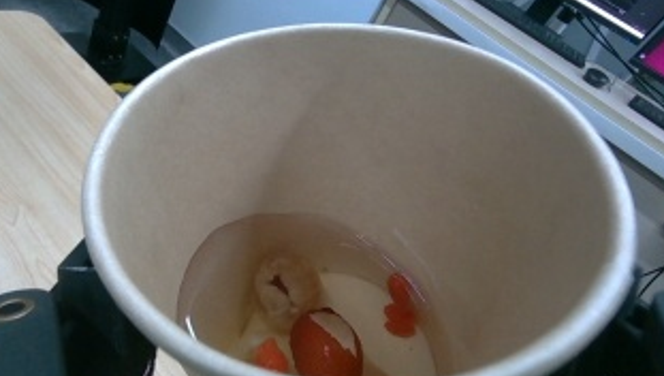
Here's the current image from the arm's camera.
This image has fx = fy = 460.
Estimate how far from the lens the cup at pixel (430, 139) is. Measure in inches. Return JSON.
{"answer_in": 4.5}

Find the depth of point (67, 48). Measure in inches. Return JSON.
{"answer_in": 21.3}

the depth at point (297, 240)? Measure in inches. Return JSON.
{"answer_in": 5.8}

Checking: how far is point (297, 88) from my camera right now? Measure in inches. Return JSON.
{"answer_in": 4.5}

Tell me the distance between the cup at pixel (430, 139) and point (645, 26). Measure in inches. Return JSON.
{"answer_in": 65.6}

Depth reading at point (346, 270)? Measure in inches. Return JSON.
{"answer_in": 5.9}

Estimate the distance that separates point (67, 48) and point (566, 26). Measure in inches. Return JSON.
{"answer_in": 66.4}

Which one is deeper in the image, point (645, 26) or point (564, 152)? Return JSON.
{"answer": "point (645, 26)"}

